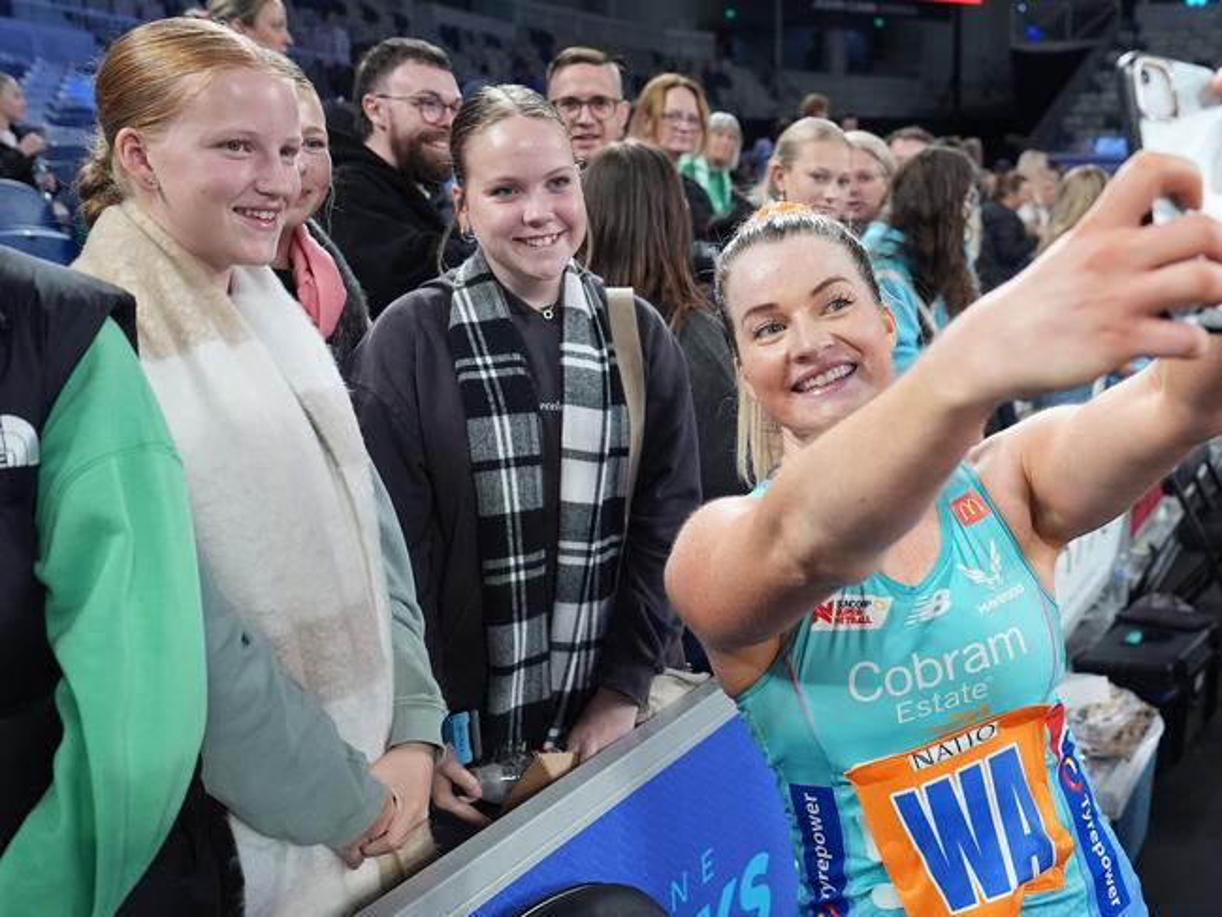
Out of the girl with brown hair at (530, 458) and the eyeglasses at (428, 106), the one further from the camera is the eyeglasses.
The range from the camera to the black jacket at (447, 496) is 2.5m.
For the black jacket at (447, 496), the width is 0.5m.
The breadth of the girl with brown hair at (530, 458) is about 0.4m.
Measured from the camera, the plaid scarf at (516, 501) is 2.5m away.
